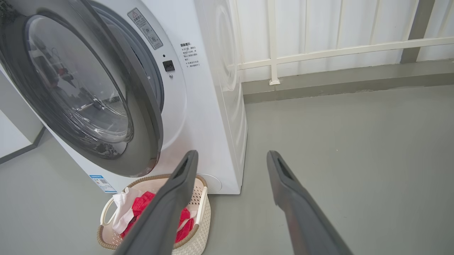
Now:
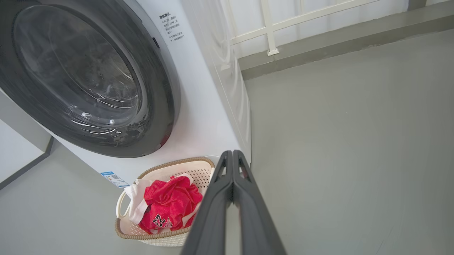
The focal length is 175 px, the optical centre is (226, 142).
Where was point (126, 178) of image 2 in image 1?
[115, 185]
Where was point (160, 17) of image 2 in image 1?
[181, 45]
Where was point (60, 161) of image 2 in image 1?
[46, 154]
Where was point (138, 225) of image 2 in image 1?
[120, 235]
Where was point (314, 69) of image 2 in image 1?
[310, 103]
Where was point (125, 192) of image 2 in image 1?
[112, 199]
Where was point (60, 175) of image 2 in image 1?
[44, 170]
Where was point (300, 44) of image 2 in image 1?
[300, 79]
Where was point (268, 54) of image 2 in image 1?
[270, 83]
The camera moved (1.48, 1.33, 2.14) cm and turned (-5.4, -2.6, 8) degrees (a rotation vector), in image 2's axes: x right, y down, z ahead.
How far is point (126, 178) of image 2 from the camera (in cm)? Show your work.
Same point in image 1: (115, 185)
Lens distortion: small
Corrected for the turn = (115, 185) rotated by (5.4, 2.6, -8) degrees = (134, 181)
Shift in x = 134 - 126 = 8 px, too small to triangulate
Depth by eye ≈ 68.7 cm
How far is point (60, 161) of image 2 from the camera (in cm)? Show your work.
Same point in image 1: (46, 154)
Lens distortion: too large to triangulate
Depth by eye ≈ 128.5 cm
